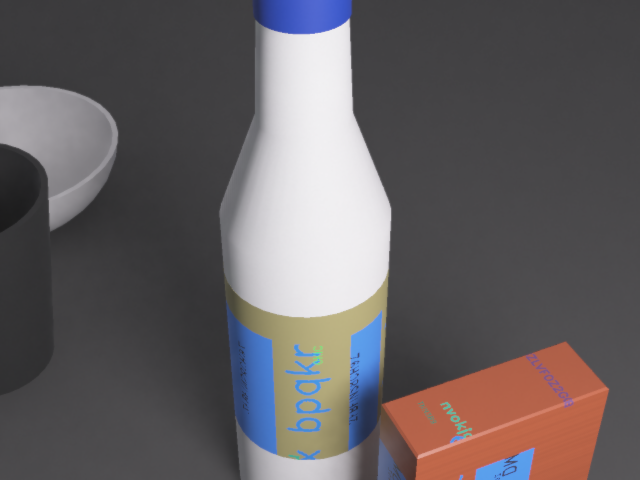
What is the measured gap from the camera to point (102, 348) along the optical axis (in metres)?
0.51

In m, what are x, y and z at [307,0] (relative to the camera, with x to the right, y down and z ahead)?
(-0.004, -0.069, 0.301)

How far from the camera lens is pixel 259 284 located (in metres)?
0.35

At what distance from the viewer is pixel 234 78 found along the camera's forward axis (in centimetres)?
71.1

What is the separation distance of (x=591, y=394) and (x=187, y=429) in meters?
0.19

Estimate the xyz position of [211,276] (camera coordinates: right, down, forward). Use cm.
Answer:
(-5.7, 1.9, 55.1)

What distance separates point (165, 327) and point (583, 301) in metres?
0.21

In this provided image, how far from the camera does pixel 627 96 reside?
0.69 m

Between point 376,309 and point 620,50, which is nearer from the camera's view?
point 376,309

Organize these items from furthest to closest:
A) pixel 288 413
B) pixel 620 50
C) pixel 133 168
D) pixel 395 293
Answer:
pixel 620 50, pixel 133 168, pixel 395 293, pixel 288 413

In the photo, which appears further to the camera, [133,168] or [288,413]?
[133,168]

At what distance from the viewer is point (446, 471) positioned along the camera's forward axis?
0.35 metres

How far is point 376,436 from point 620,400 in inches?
5.08

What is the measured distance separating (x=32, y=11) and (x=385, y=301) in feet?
1.68

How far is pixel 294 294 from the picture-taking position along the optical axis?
1.153ft

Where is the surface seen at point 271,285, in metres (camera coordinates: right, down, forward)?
(-0.016, 0.015, 0.352)

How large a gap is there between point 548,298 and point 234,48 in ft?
1.05

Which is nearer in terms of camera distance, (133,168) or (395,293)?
(395,293)

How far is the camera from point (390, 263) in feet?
1.83

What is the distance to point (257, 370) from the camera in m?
0.38

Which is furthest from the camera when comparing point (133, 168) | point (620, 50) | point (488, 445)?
point (620, 50)

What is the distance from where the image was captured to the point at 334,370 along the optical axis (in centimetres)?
37.6

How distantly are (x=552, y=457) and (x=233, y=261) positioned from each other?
5.26 inches
